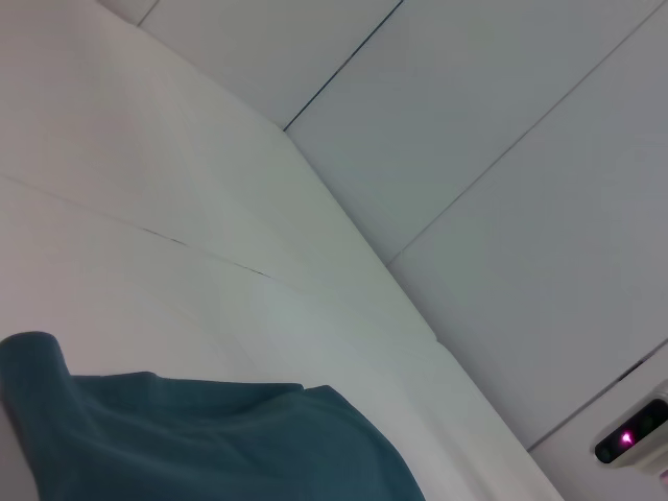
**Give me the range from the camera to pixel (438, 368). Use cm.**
89.4 cm

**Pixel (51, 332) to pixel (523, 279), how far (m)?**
0.812 m

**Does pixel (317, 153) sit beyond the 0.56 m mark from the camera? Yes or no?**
yes

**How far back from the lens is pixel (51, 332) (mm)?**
349 mm

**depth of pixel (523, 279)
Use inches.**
40.0 in

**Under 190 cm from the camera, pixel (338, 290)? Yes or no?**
yes

